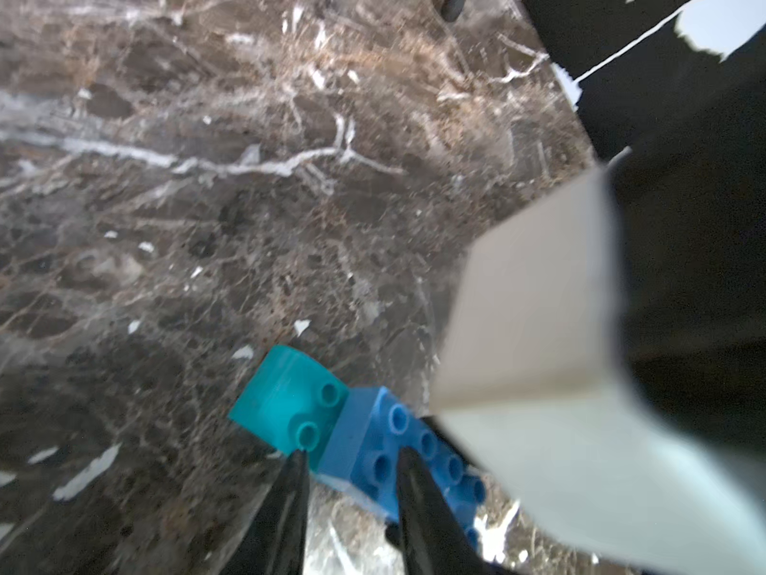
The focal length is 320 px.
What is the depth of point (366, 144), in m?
0.21
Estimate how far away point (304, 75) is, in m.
0.20
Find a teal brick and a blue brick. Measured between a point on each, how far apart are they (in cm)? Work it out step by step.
Teal brick: at (287, 408), depth ≈ 11.9 cm
Blue brick: at (377, 428), depth ≈ 10.9 cm
Offset in the image plane ≈ 3.2 cm
Depth offset = 11.9 - 10.9 = 1.0 cm
Distance = sqrt(offset in the image plane^2 + depth offset^2) = sqrt(3.2^2 + 1.0^2) = 3.4 cm
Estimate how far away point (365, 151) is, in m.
0.20
